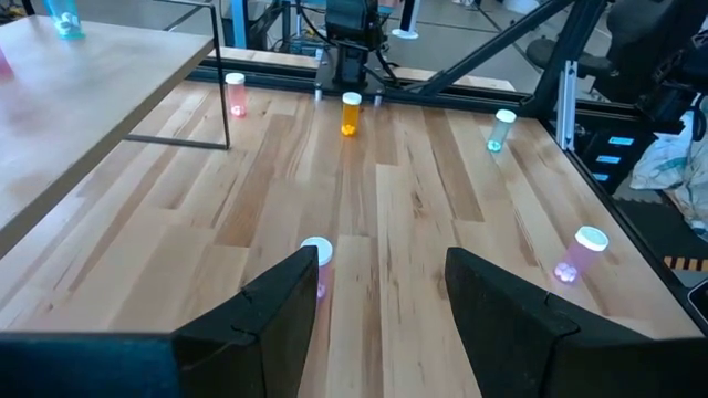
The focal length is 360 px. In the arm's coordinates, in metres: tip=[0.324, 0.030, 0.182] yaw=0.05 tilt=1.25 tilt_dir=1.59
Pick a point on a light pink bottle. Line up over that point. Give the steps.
Light pink bottle: at (591, 242)
Going straight down, the gripper lands: below the image
Offset right in the image ≈ 0.229 m
Offset up in the image ≈ 0.167 m
Image right, in the arm's axes = (cos(yaw), sin(yaw)) = (cos(0.05), sin(0.05)) = (0.999, 0.050)
Image up, in the arm's axes = (-sin(yaw), cos(yaw)) = (-0.050, 0.999)
Move = offset right · image right + offset up · image up = 0.229 · (0.999, 0.050) + 0.167 · (-0.050, 0.999) = (0.220, 0.178) m
Goal = tip + move = (0.324, 0.030) + (0.220, 0.178) = (0.544, 0.208) m
Distance to move = √(0.220² + 0.178²) = 0.283 m
Lined up already (within 0.02 m)? 0.283 ≥ 0.02, so no
